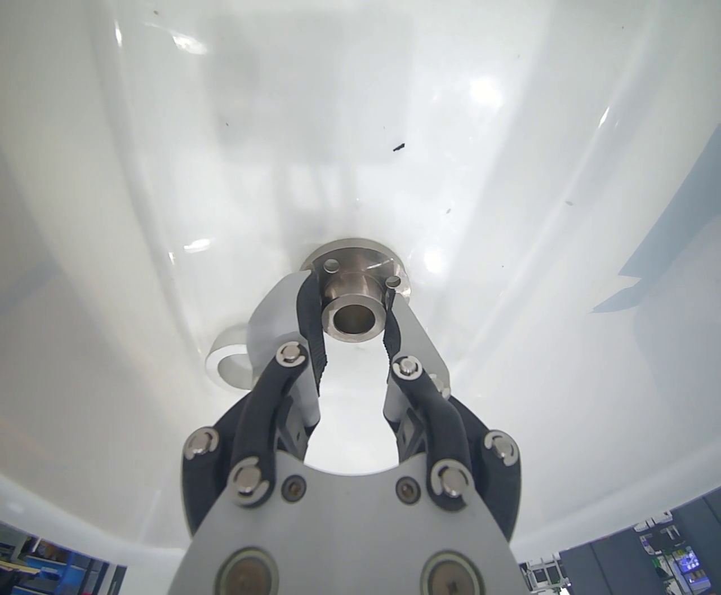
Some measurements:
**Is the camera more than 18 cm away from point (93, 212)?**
no

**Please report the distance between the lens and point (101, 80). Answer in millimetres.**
79 mm

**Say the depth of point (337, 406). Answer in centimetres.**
20.3 cm

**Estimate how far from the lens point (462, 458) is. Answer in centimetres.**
6.4 cm

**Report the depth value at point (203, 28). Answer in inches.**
2.9 in

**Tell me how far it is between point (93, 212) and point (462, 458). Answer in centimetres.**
16.0 cm

